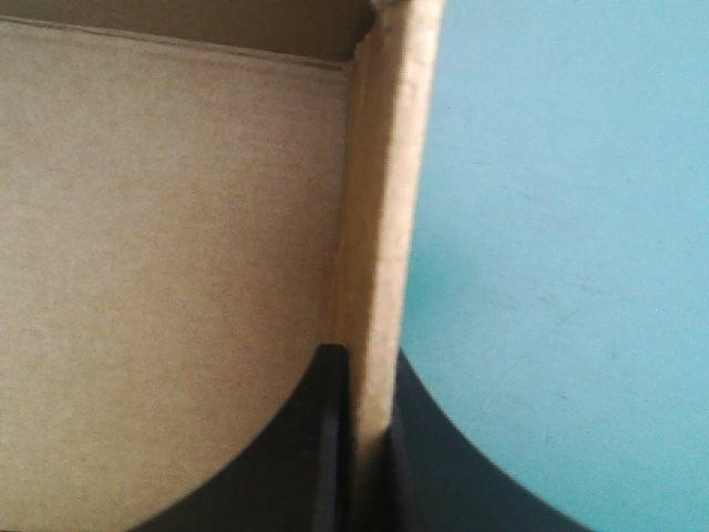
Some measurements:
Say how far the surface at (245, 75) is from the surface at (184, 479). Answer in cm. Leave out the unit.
13
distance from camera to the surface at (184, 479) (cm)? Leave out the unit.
18
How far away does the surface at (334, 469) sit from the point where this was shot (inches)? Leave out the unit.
3
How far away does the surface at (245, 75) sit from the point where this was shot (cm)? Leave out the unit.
16
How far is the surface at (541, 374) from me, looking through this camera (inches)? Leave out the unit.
8
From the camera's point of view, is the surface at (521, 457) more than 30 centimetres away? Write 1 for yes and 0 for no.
0
